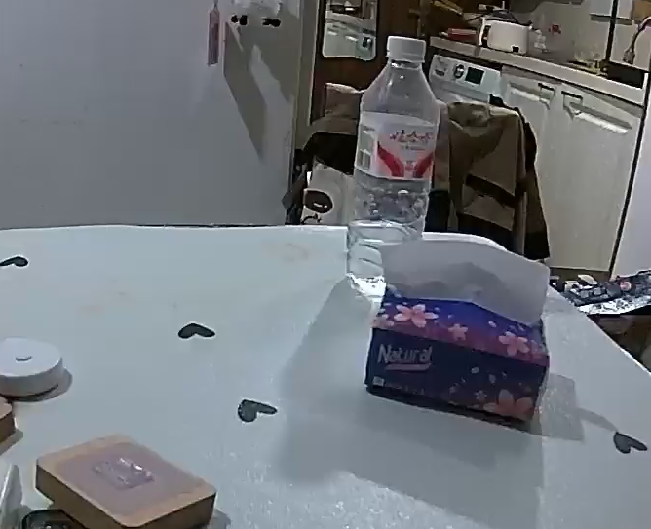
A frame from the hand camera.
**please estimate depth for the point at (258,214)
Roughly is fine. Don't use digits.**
One thousand three hundred fifty millimetres

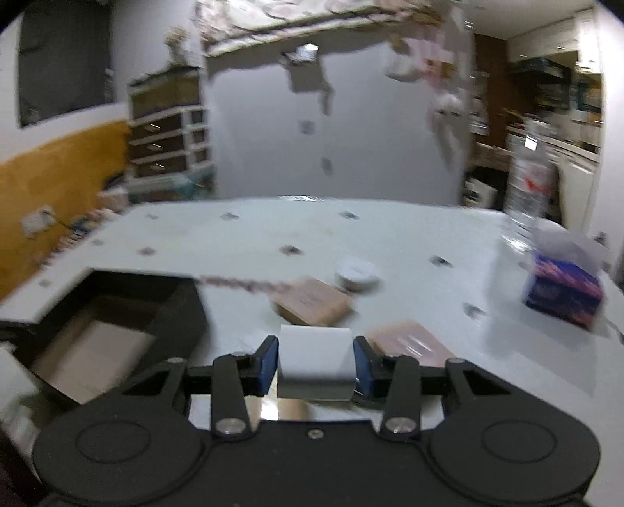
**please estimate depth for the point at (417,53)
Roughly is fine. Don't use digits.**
Eight hundred fifteen millimetres

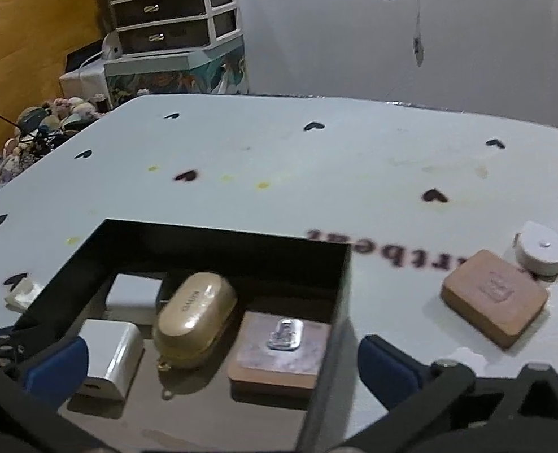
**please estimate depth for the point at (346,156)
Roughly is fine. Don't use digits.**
Four hundred ninety-five millimetres

